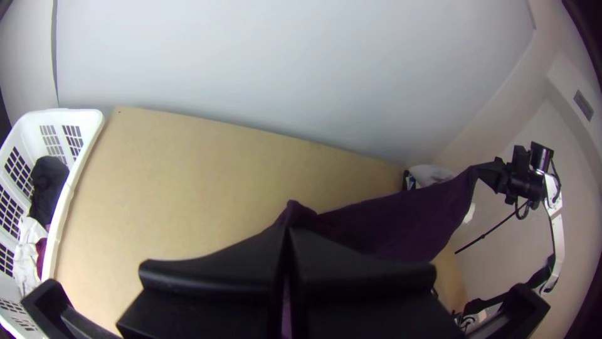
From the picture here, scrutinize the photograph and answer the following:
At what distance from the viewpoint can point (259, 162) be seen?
0.517 m

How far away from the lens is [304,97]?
2.164 feet

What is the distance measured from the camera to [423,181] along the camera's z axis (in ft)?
2.048

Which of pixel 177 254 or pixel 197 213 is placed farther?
pixel 197 213

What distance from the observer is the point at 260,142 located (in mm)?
565

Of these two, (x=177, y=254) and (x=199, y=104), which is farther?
(x=199, y=104)

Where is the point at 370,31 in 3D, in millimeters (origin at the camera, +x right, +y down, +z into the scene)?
(241, -408, 486)

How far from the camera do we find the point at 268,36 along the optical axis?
0.485 metres

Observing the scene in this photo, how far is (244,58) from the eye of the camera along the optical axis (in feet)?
1.718

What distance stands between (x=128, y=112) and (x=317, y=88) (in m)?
0.553

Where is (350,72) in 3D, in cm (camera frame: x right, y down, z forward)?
(20.2, -31.5, 60.0)

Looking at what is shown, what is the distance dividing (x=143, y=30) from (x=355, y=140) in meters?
0.849

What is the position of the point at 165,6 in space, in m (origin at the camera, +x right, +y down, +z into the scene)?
(-0.303, -0.420, 0.356)

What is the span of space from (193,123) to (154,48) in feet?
0.849

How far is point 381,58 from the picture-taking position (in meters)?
0.564

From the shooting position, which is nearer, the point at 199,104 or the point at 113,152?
the point at 113,152

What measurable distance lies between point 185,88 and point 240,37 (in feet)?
0.732

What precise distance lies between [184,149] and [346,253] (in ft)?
1.517

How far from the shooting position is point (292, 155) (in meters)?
0.589

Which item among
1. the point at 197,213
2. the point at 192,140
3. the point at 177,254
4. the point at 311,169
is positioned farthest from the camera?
the point at 311,169

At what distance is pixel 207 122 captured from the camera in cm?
52.7

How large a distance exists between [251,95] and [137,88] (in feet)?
1.202

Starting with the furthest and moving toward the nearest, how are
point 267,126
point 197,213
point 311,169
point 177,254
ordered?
point 267,126
point 311,169
point 197,213
point 177,254
